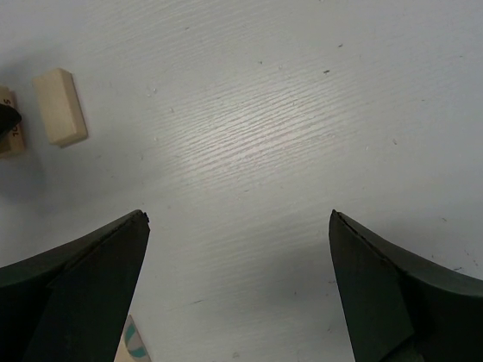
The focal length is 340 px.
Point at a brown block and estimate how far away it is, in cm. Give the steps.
Position in the image: (55, 89)
Opposite edges: (49, 71), (70, 144)
Apparent span = sqrt((70 - 49)**2 + (144 - 71)**2) = 76 px
Actual span ~ 6.3 cm
Distance = focal length * actual span / apparent span = 340 * 6.3 / 76 = 28.2 cm
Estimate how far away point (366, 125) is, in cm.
25.2
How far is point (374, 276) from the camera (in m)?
0.095
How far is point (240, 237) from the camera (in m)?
0.270
